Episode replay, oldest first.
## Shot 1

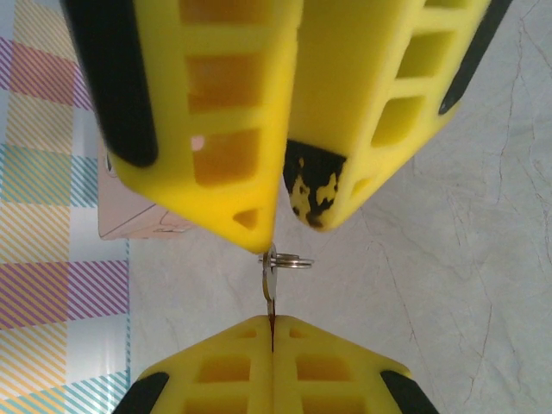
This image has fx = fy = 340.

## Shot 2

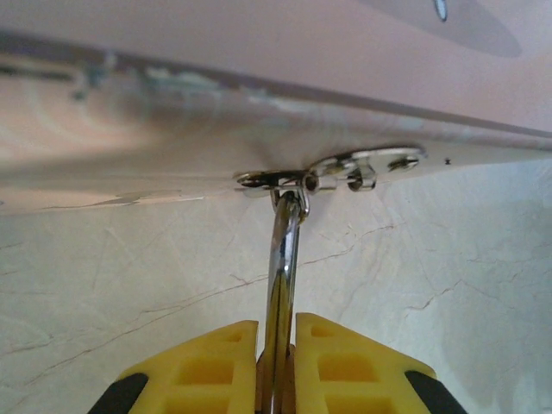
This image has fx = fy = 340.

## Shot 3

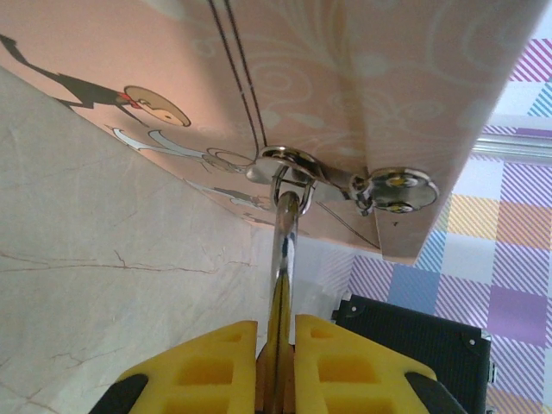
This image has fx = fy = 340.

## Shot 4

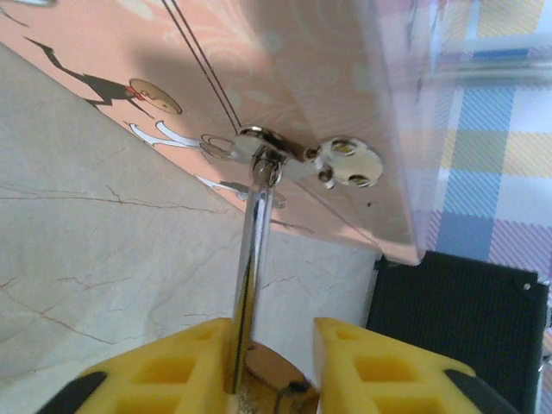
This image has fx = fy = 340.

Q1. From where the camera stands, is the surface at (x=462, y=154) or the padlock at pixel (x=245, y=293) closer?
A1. The padlock at pixel (x=245, y=293) is closer.

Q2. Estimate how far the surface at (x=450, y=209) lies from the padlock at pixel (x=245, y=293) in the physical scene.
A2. Looks like 67.5 centimeters.

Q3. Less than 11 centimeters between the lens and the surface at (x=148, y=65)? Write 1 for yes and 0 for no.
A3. 1

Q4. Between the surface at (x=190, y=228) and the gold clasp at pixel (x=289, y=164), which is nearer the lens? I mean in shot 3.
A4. It looks like the gold clasp at pixel (x=289, y=164) is nearer.

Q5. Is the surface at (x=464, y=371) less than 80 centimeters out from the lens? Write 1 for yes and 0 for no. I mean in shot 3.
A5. 1

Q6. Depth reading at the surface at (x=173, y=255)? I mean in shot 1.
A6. About 44.4 centimeters from the camera.

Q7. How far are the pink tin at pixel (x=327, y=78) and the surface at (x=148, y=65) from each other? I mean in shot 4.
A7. It's about 3.7 centimeters.

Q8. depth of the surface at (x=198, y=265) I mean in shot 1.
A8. The camera is 40.0 centimeters from the surface at (x=198, y=265).

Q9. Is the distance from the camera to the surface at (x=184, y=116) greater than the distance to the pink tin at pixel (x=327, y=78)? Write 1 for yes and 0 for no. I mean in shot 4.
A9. 1

